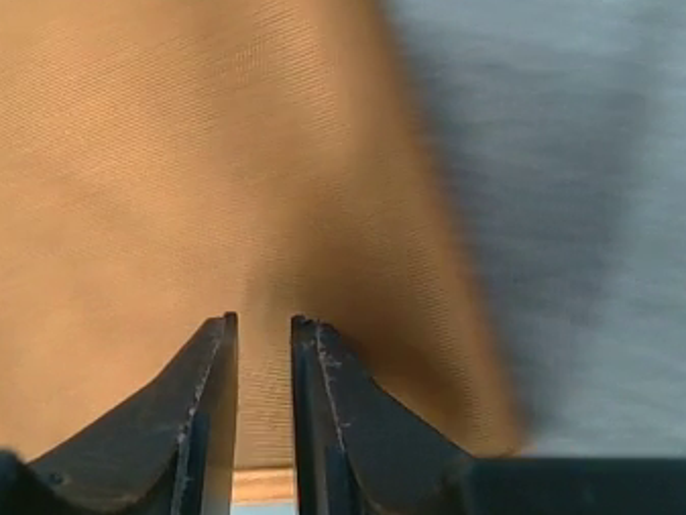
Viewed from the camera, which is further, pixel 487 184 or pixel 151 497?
pixel 487 184

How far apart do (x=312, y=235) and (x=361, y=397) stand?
0.052 metres

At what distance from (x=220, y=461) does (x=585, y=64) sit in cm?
8.0

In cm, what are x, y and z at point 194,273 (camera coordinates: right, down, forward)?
(-3.1, 0.3, 16.3)

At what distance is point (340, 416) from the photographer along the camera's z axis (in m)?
0.096

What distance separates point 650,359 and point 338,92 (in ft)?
0.224

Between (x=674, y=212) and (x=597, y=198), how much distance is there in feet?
0.037

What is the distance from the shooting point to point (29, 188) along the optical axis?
17.3cm

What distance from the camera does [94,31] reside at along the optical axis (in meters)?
0.152

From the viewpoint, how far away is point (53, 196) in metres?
0.171

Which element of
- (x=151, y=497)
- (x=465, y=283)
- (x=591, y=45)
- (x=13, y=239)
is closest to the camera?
(x=151, y=497)

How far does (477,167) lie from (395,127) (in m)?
0.015

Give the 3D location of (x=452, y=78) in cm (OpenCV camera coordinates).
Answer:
(1.8, -2.9, 13.1)

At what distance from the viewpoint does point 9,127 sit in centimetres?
16.9

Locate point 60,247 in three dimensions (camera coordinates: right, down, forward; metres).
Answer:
(-0.064, -0.002, 0.175)

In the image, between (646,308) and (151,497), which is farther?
(646,308)

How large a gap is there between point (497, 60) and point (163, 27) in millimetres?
62

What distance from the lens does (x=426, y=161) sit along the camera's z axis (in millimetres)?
137

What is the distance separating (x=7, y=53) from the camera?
0.532ft

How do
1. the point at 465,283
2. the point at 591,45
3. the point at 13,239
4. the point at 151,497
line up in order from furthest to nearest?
1. the point at 13,239
2. the point at 465,283
3. the point at 591,45
4. the point at 151,497

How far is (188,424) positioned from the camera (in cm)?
9.2

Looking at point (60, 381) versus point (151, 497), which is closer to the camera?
point (151, 497)

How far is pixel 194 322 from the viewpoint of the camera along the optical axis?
6.60 inches
